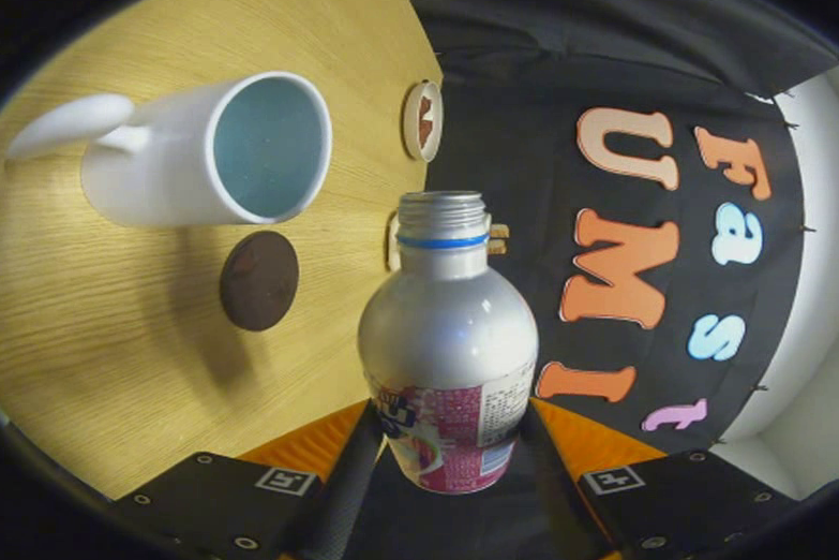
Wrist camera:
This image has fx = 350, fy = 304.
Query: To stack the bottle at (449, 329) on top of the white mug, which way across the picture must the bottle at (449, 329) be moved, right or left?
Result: Left
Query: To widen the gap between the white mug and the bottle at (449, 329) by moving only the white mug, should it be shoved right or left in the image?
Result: Left
